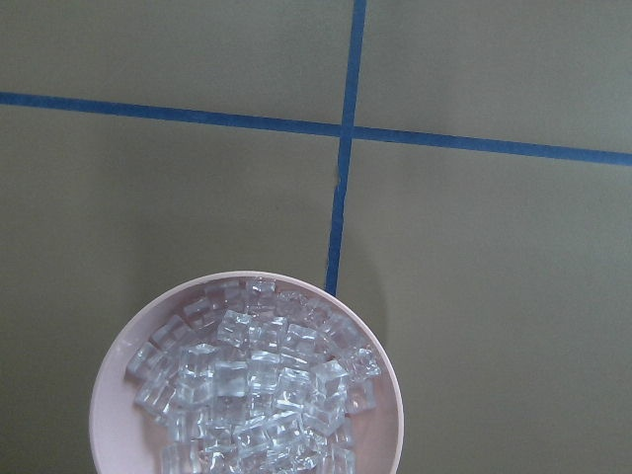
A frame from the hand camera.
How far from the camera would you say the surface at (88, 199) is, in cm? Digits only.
38.2
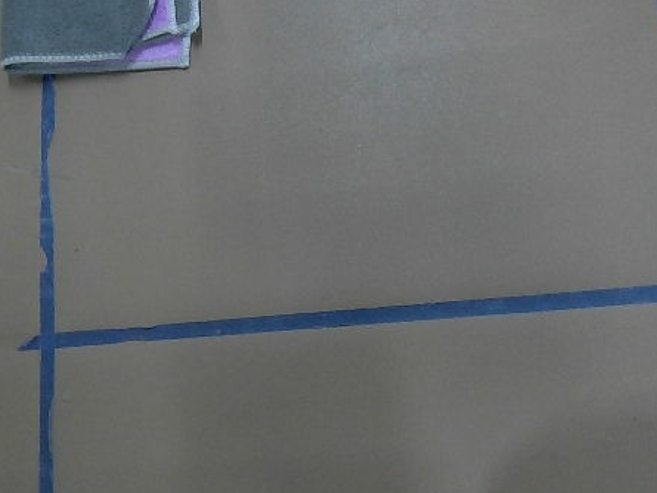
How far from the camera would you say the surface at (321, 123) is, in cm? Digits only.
43.9
